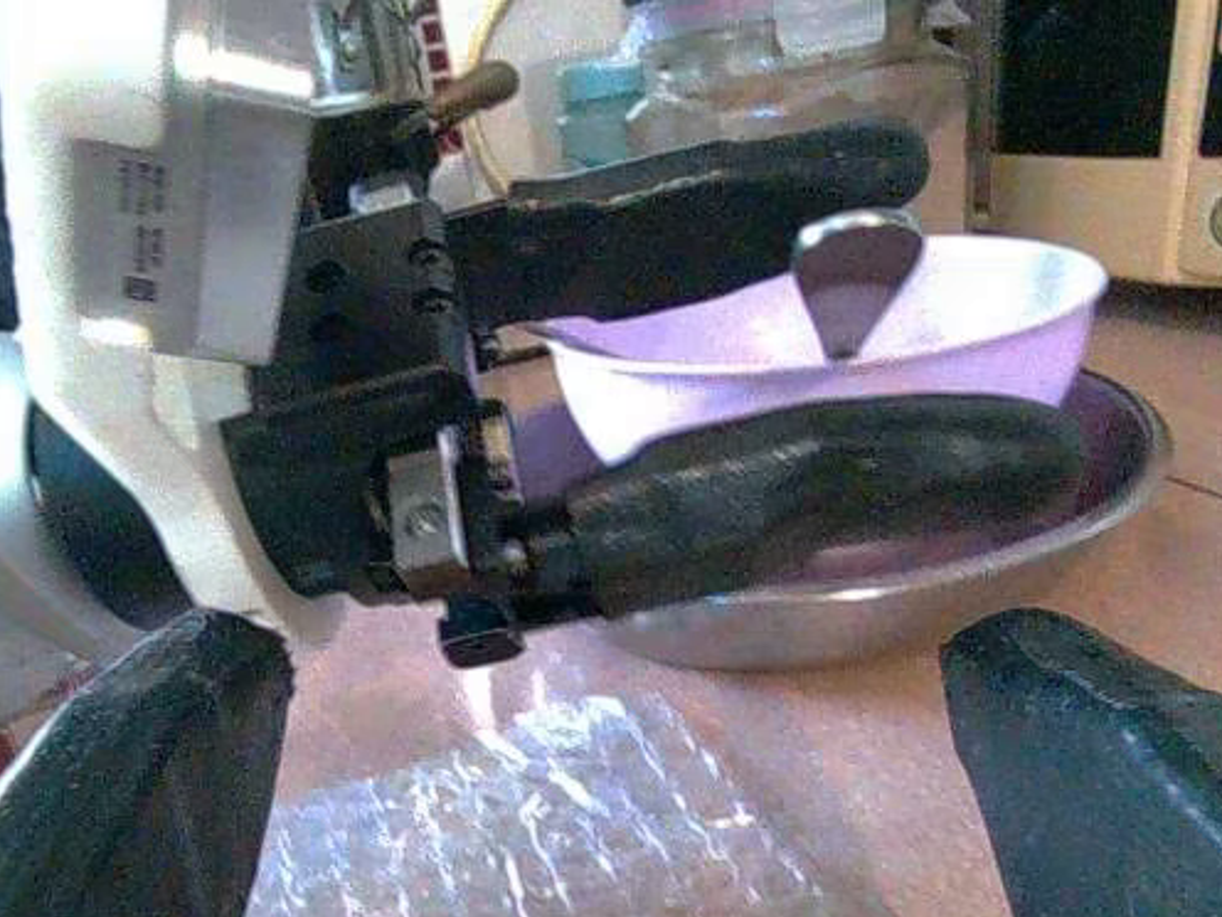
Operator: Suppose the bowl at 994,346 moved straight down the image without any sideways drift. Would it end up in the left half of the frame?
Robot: no
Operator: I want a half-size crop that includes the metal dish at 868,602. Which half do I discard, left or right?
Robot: left
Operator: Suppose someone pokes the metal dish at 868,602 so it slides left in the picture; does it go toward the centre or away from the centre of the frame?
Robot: toward the centre
